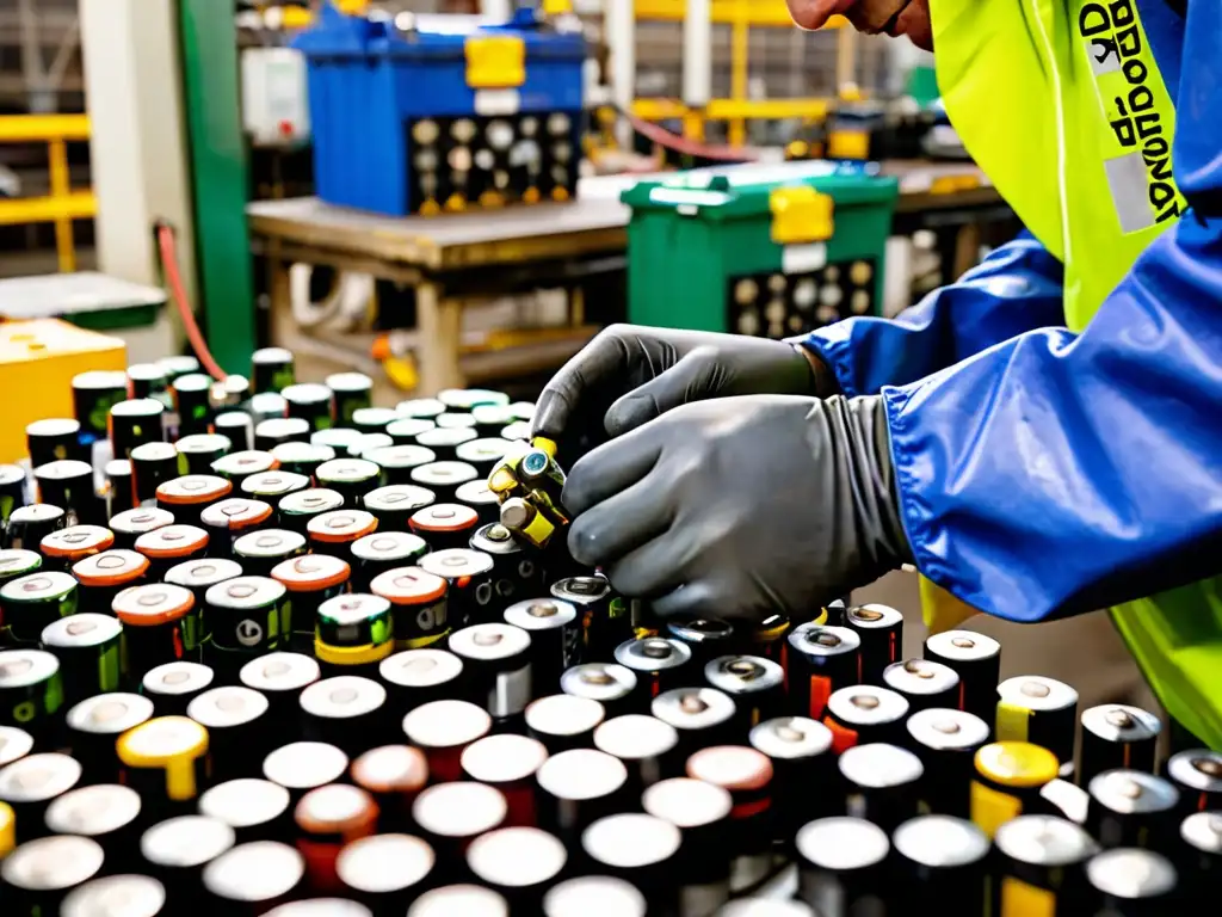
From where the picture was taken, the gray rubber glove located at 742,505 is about 0.93 m away.
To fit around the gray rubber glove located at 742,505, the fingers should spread 0.11 m.
